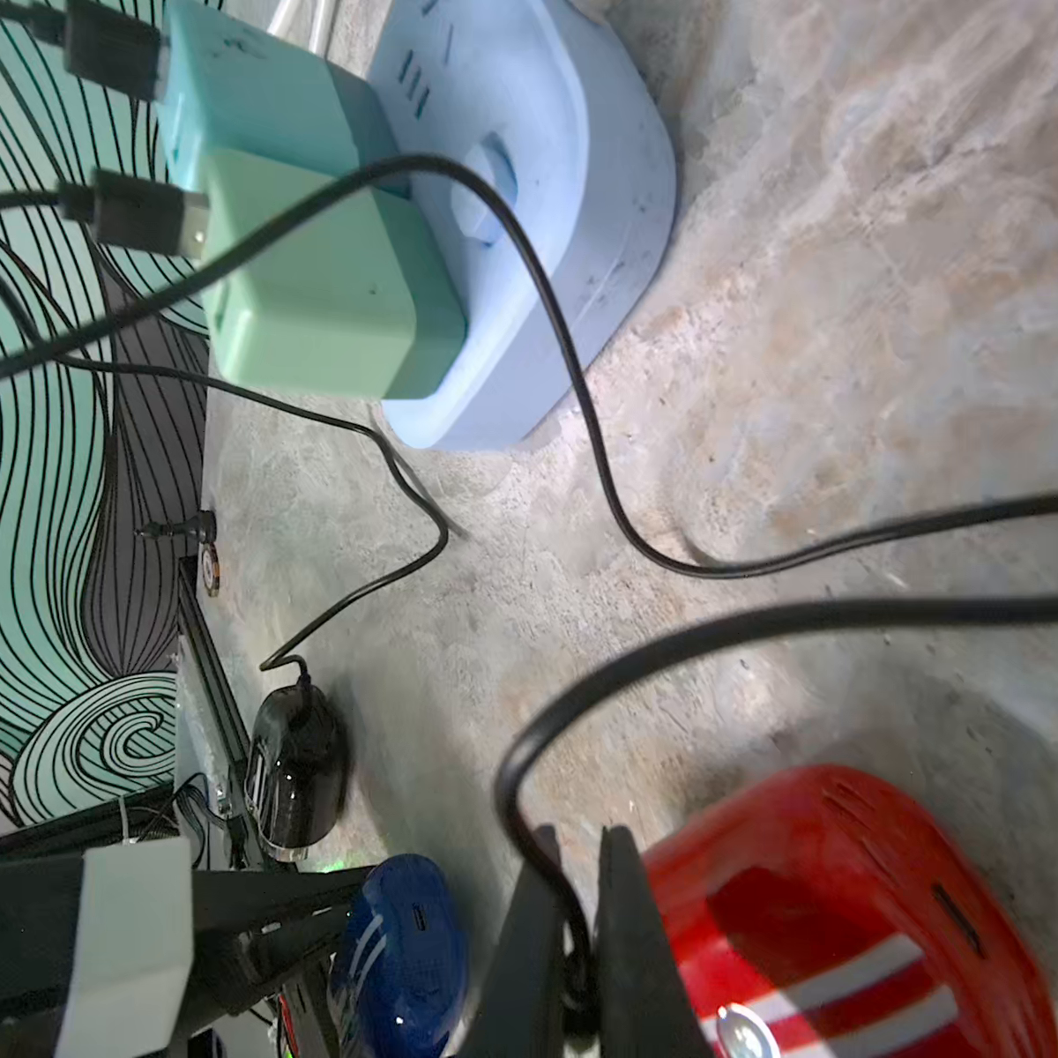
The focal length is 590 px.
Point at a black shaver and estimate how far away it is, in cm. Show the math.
Pixel: (298, 779)
Edges: (251, 750), (351, 762)
Size in the image = √((351 − 251)² + (762 − 750)²) = 101 px
True size ≈ 4.9 cm
Depth = focal length × true size / size in the image = 590 × 4.9 / 101 = 28.6 cm
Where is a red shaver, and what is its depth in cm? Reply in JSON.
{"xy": [838, 916], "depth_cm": 8.2}
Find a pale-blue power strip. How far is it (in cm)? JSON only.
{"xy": [581, 229], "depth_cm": 11.1}
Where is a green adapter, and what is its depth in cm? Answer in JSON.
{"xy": [334, 274], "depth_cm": 11.5}
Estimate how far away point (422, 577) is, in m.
0.216
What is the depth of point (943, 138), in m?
0.089
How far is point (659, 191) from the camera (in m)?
0.118
